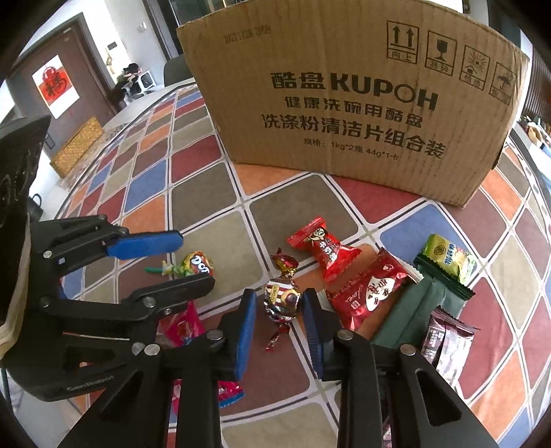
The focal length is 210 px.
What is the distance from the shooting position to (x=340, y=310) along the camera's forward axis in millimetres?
106

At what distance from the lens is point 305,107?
121 mm

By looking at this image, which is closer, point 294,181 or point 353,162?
point 353,162

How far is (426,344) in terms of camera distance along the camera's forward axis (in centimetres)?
8.0

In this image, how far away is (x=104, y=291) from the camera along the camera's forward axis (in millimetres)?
159

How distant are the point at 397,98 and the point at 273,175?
12.6 cm

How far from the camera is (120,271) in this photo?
16.8 cm

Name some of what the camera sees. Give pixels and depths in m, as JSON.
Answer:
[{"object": "dark green bar", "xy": [410, 316], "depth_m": 0.097}, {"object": "red candy", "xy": [323, 252], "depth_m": 0.122}, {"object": "green packet", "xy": [445, 264], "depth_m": 0.104}, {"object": "red packet", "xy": [370, 293], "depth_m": 0.103}, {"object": "purple packet", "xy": [444, 341], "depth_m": 0.077}]

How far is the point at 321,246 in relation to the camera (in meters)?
0.123

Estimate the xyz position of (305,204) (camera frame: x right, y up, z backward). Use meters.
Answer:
(0.021, 0.026, -0.164)

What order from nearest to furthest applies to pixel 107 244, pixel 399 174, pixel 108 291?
pixel 107 244 → pixel 399 174 → pixel 108 291

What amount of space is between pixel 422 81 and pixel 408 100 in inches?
0.64

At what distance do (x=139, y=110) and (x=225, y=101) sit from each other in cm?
68.1

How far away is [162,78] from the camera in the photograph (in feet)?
4.412

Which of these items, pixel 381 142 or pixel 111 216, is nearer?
pixel 381 142

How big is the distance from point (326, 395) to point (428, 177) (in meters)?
0.163

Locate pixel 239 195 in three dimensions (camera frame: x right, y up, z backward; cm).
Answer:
(-3.4, 3.7, -18.3)

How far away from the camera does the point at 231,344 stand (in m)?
0.073
